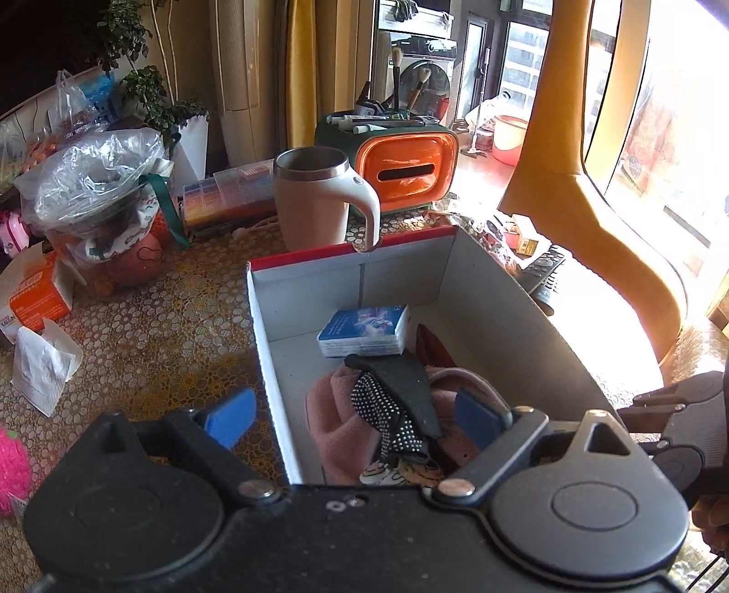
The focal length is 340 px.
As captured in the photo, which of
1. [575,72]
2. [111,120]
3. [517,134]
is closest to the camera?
[575,72]

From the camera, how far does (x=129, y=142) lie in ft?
1.04

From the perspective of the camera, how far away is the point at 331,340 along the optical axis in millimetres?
296

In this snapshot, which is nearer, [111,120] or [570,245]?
[570,245]

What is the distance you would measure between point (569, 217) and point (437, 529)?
89.9 centimetres

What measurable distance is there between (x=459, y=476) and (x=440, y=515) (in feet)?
0.04

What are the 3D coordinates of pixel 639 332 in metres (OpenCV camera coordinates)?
(0.417, 0.032, 0.374)

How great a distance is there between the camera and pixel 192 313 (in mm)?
370

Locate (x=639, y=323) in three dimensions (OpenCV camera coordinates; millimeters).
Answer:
(431, 19, 388)

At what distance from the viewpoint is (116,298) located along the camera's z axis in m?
0.38

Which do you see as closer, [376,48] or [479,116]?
[376,48]

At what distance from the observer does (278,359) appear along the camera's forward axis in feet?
1.08

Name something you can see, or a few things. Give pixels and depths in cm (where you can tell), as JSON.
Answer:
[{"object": "mug", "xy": [315, 200], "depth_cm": 35.7}, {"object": "orange tissue holder", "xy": [405, 169], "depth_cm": 45.7}, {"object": "loose tissue", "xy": [41, 365]}]

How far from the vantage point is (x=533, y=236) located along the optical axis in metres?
0.46

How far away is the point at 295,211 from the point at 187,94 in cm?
148.1

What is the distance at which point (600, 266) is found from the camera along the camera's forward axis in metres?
0.69

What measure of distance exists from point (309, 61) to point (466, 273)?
1432mm

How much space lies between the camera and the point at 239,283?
40.6cm
